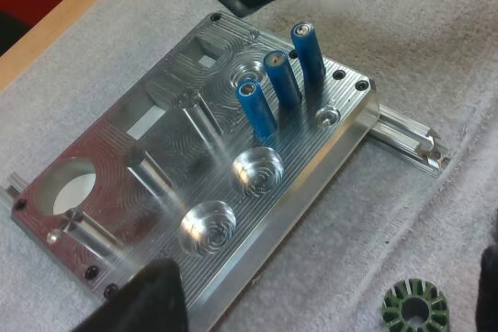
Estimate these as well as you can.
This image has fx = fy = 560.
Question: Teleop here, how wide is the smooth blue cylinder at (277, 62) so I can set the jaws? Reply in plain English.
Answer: I'd say 0.017 m.

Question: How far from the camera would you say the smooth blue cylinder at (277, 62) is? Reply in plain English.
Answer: 0.396 m.

